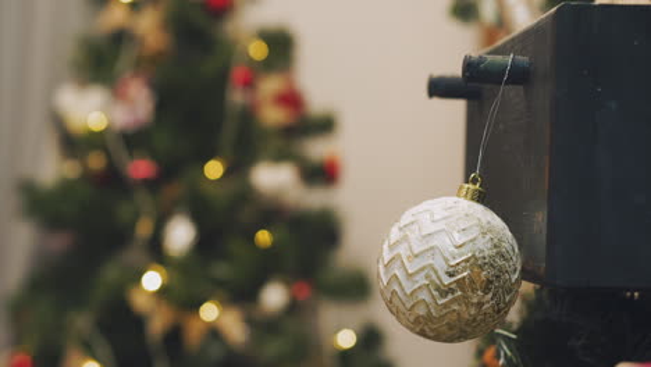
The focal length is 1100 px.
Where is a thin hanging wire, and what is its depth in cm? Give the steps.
Pixel: (491, 117)
Edge pixels: (476, 173), (512, 54)
Apparent size = √((512 − 476)² + (173 − 54)²) = 124 px
True size ≈ 6.4 cm
Distance from the camera = focal length × true size / apparent size = 1100 × 6.4 / 124 = 56.8 cm
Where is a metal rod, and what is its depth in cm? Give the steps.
Pixel: (495, 68)
Edge pixels: (463, 68), (530, 68)
Apparent size = 530 − 463 = 67 px
True size ≈ 3.1 cm
Distance from the camera = focal length × true size / apparent size = 1100 × 3.1 / 67 = 50.9 cm
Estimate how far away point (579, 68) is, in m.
0.482
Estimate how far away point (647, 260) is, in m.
0.480
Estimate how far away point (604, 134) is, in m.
0.482
